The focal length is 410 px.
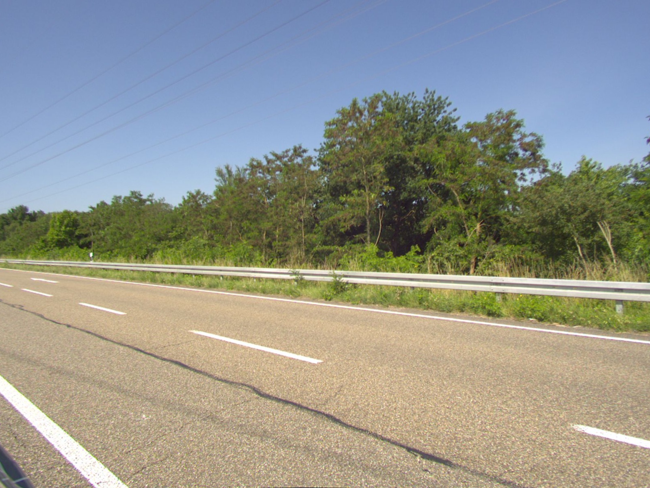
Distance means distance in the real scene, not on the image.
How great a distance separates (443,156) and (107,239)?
36869 millimetres

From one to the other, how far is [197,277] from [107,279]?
8.03m

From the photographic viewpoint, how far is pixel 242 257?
23358 mm

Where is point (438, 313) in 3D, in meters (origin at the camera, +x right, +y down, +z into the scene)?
(2.41, 1.43, 8.71)

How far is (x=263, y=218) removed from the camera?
1291 inches

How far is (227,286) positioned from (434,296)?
7.76 m

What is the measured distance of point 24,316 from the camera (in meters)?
8.97

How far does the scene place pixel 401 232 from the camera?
28.3 metres

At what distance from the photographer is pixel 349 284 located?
11.0 m

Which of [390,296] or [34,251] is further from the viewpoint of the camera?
[34,251]

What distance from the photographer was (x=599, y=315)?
7.23m

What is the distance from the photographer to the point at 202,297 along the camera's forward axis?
1222 centimetres

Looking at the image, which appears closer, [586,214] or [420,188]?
[586,214]

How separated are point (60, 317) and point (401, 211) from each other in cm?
1964

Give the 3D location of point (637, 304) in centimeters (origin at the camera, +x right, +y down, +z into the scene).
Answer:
(531, 100, 712)

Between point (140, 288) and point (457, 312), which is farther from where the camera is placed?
point (140, 288)

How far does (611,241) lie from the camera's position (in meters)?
15.4

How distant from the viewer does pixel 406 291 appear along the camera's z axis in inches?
393

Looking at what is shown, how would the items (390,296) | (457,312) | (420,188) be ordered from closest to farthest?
1. (457,312)
2. (390,296)
3. (420,188)

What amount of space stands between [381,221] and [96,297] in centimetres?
1702

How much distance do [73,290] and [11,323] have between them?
7.87m

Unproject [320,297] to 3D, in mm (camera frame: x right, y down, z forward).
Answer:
(-123, 1415, 11067)

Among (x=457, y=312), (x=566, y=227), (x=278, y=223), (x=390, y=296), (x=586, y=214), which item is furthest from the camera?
(x=278, y=223)
